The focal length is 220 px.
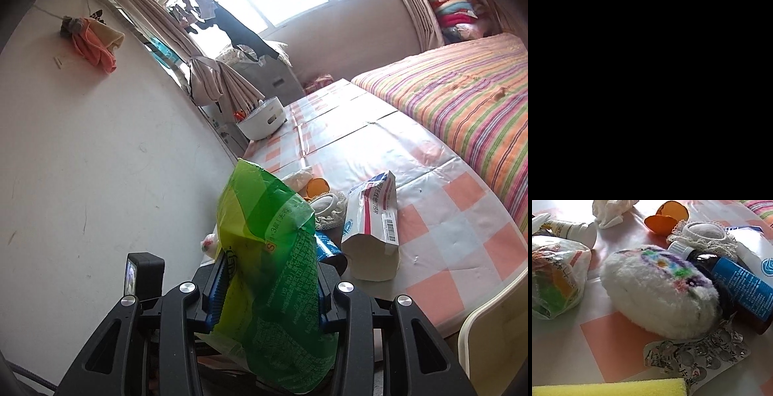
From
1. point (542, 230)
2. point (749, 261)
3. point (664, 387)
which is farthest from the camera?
point (749, 261)

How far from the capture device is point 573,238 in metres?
0.205

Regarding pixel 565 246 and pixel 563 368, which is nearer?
pixel 563 368

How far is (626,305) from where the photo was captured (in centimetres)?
15.1

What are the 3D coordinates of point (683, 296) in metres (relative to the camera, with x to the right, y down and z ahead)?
(0.020, -0.002, 0.141)

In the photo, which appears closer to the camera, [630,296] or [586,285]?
[630,296]

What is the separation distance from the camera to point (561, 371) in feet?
0.451

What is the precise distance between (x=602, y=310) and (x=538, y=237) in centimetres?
8.1

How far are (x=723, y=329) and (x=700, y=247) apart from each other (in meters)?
0.079

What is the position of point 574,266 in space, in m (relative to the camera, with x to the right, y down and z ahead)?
(-0.058, -0.026, 0.162)

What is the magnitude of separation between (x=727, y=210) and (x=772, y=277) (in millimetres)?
238

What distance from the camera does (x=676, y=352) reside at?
0.510 feet

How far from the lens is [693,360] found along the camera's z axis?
15.7cm

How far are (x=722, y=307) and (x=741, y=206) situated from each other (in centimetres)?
37.4

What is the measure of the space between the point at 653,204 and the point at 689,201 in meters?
0.081

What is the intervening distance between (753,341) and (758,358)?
0.017m

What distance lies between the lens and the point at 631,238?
256 millimetres

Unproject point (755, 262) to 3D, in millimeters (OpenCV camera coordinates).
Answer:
(109, -43, 216)

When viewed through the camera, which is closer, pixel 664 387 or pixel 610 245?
pixel 664 387

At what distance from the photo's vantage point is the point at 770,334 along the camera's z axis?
20.1cm

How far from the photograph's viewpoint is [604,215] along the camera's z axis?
0.843 feet

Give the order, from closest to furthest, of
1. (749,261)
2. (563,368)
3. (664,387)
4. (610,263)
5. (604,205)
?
(664,387) < (563,368) < (610,263) < (749,261) < (604,205)

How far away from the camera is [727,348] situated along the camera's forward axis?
0.569 feet
